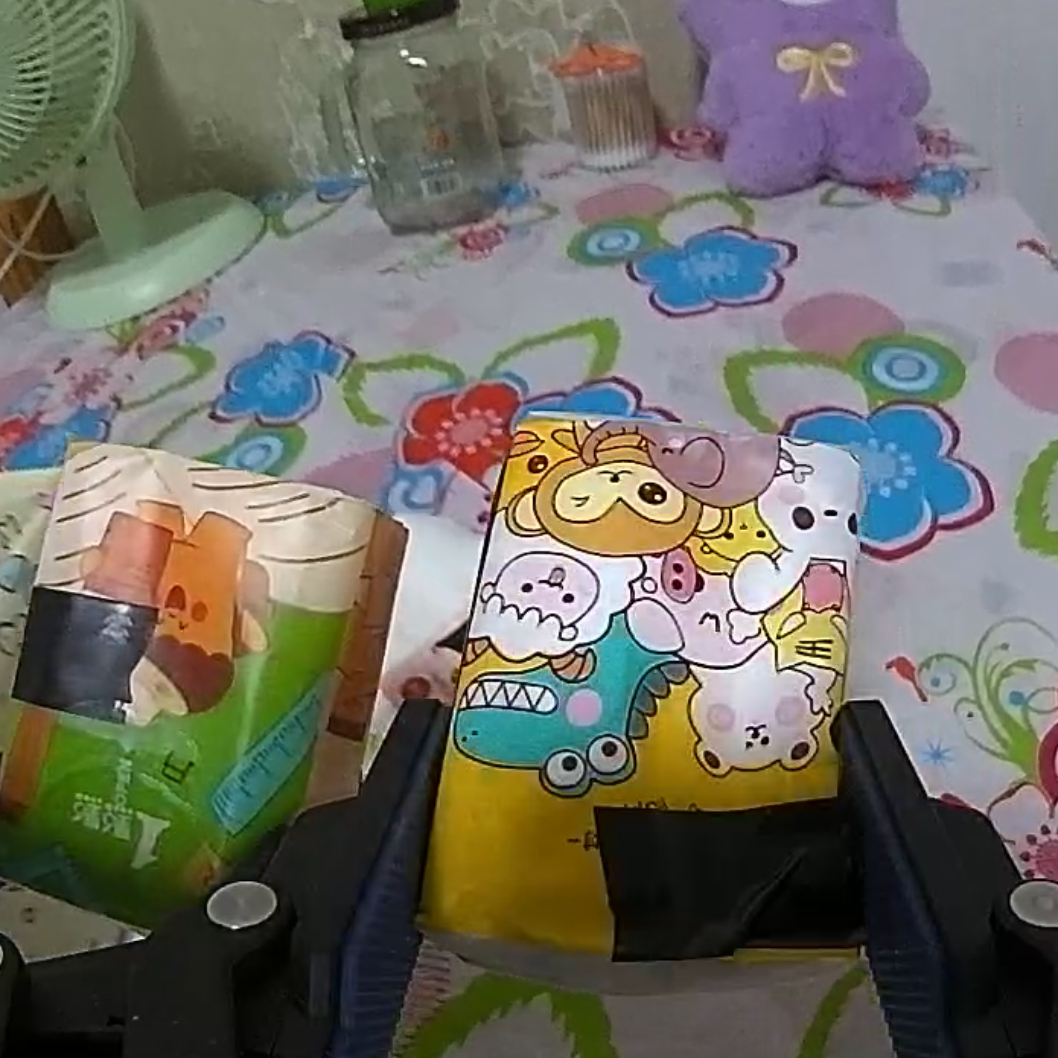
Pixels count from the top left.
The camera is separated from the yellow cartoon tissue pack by 0.110 m.
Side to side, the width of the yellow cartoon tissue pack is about 0.045 m.
